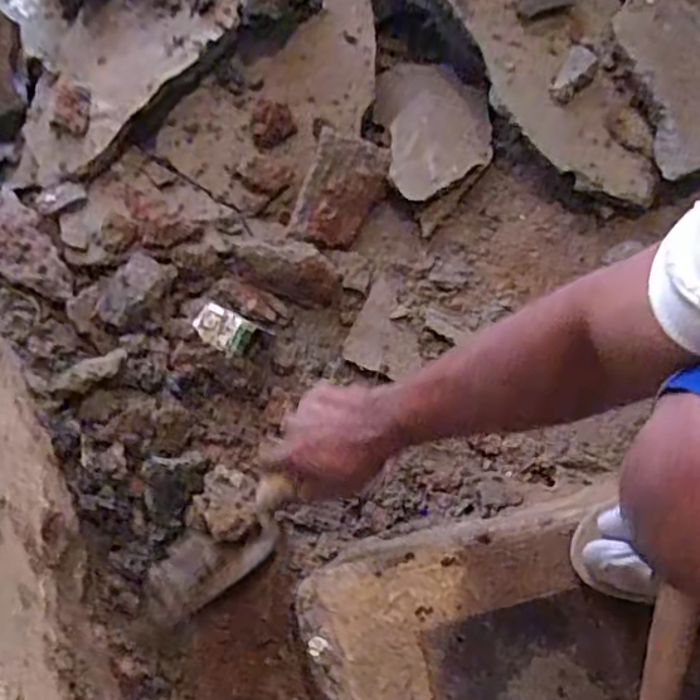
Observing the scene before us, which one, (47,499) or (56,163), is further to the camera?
(56,163)

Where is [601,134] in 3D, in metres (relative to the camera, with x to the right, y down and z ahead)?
(0.286, -0.238, 0.849)

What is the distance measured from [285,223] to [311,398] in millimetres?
292

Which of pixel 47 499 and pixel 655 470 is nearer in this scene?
pixel 655 470

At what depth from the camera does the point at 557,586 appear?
1.955 feet

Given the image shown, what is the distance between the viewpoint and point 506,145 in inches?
35.57

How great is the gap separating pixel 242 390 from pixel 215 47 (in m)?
0.376

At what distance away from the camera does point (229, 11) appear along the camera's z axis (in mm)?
863

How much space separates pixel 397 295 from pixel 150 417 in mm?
300

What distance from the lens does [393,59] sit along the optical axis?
0.988m

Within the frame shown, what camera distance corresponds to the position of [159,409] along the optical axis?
2.610 feet

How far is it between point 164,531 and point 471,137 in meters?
0.564

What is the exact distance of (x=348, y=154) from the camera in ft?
2.843

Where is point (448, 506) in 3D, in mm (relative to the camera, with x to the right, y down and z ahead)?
(108, 170, 778)

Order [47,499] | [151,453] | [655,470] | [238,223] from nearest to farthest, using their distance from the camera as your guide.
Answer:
1. [655,470]
2. [47,499]
3. [151,453]
4. [238,223]

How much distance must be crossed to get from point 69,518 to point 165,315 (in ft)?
0.783

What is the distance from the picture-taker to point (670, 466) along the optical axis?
254 millimetres

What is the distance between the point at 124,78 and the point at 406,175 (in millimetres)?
325

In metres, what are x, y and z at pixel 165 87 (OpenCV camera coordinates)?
(-0.197, -0.282, 0.884)

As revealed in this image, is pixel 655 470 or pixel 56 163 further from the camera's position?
pixel 56 163

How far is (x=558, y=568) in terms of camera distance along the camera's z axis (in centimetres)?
60.3

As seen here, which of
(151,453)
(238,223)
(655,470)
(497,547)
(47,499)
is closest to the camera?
(655,470)

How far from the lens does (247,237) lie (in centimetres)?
86.4
